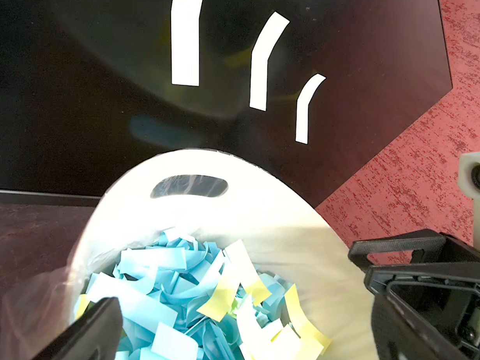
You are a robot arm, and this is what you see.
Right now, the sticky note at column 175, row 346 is 4.9 in from the gripper tips.
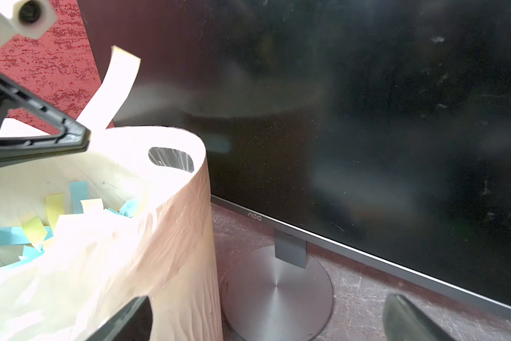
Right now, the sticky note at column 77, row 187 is 14.1 in from the gripper tips.
